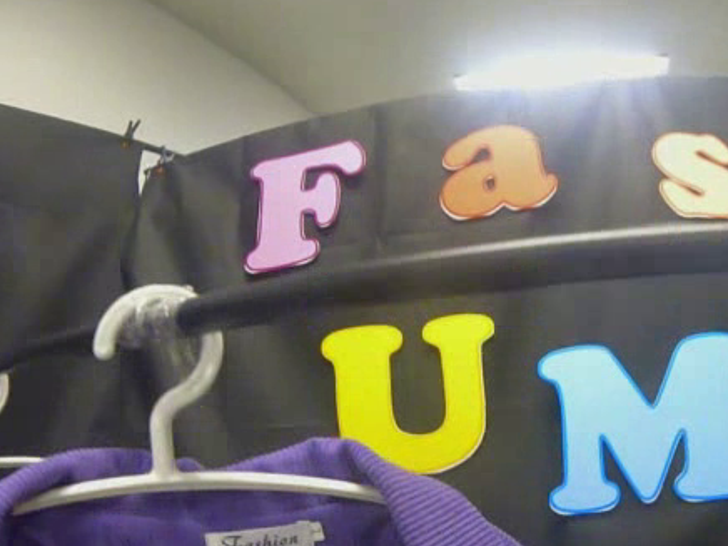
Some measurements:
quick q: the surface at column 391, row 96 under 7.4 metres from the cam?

Yep

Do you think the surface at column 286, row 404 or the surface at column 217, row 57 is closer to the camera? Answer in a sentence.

I'd say the surface at column 286, row 404.

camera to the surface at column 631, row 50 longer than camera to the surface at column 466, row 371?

Yep

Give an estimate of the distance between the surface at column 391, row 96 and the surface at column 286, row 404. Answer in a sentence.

I'd say 3.44 metres.

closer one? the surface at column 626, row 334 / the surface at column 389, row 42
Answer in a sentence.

The surface at column 626, row 334 is closer.

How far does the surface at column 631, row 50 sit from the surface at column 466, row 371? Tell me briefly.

Somewhere around 3.30 metres.

